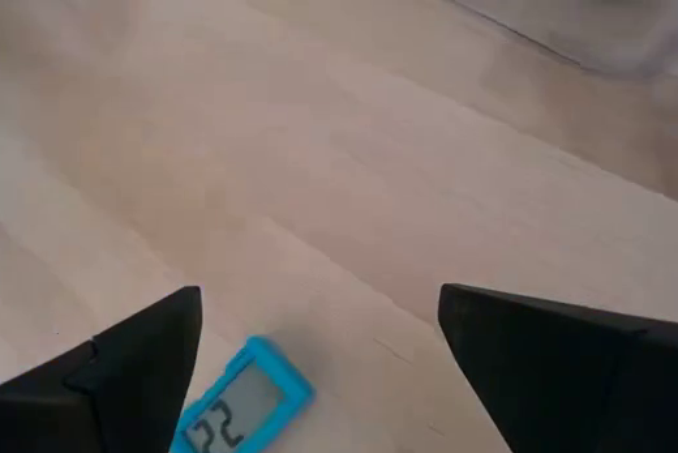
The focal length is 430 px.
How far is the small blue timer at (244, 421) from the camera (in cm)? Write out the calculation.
Physical size ≈ 3.5 cm
Edge pixels: (208, 388), (269, 445)
Apparent size = √((269 - 208)² + (445 - 388)²) = 83 px
Depth = focal length × physical size / apparent size = 430 × 3.5 / 83 = 18.1 cm
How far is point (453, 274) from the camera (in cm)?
18.0
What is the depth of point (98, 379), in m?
0.061
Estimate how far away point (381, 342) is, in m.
0.182
